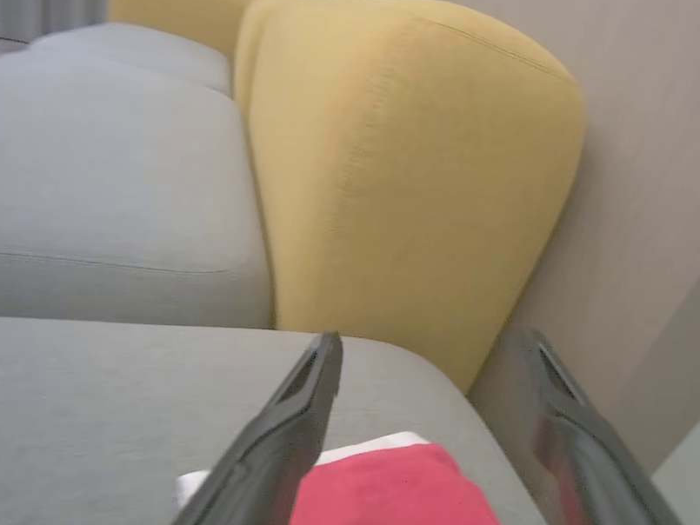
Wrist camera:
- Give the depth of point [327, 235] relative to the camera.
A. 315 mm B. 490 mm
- B. 490 mm
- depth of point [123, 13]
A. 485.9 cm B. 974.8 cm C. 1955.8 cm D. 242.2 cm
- D. 242.2 cm
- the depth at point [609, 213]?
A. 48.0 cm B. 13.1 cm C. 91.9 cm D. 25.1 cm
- A. 48.0 cm
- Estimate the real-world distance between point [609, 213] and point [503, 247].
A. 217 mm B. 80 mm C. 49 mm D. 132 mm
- D. 132 mm
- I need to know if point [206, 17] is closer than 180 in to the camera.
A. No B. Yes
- B. Yes
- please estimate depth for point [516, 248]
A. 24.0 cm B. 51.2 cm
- B. 51.2 cm
